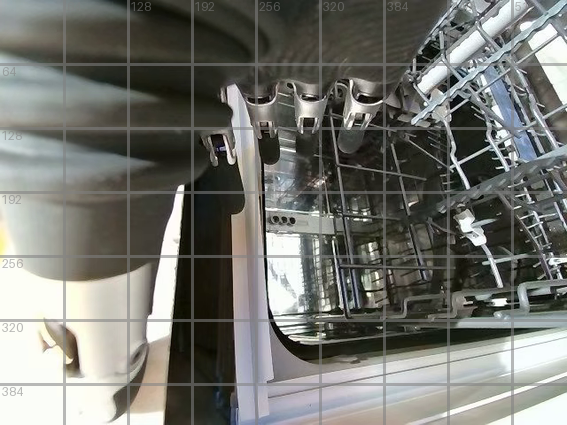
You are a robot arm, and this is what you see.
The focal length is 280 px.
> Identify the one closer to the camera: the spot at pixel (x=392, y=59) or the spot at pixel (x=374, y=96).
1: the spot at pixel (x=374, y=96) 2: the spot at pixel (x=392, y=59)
2
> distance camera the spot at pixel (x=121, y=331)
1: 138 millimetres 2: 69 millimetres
2
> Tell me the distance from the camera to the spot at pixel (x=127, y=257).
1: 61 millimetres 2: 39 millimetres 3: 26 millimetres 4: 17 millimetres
1
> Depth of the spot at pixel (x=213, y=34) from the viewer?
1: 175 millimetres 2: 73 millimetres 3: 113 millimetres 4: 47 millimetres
4
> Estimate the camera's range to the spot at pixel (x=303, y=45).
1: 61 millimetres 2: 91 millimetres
1
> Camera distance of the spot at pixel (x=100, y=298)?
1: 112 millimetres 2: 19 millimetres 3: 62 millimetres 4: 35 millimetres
3
